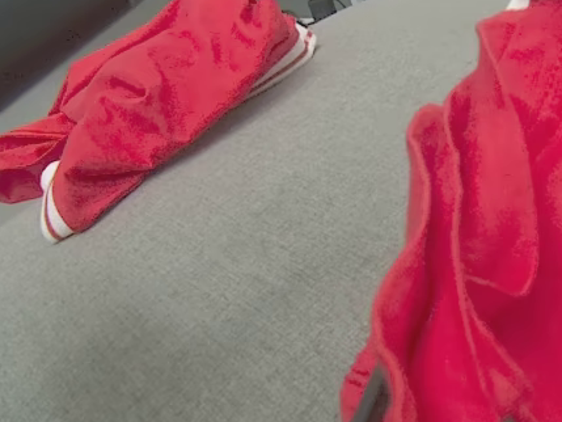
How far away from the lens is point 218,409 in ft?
0.668

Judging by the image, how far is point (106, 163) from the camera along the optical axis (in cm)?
36.9

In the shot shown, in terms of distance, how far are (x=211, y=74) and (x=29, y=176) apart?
0.183m

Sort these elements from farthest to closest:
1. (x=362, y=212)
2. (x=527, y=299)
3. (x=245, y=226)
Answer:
(x=245, y=226), (x=362, y=212), (x=527, y=299)

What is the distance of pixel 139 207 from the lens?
1.161 feet

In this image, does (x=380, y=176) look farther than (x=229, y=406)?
Yes

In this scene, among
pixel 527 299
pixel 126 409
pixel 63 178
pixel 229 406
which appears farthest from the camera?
pixel 63 178

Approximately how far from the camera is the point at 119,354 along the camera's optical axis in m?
0.255

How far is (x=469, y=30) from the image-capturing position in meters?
0.373

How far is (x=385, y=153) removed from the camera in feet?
0.919

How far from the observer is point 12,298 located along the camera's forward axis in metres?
0.346

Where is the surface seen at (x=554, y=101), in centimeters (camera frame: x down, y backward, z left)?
(-2.3, -13.0, -5.6)

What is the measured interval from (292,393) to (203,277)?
0.088 meters

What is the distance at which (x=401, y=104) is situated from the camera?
316 millimetres

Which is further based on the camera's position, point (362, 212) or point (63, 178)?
point (63, 178)

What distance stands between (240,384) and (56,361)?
0.337 feet

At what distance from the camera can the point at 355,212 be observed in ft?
0.823

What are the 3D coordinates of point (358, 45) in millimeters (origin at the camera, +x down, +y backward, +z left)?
(-104, -425, -49)

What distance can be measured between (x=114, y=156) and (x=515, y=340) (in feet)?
0.978

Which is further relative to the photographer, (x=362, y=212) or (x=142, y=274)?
(x=142, y=274)

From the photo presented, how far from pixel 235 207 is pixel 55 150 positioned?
0.781ft

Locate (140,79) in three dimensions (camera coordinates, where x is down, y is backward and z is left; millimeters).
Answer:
(-68, -381, 72)

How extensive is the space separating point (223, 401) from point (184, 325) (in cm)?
5.0
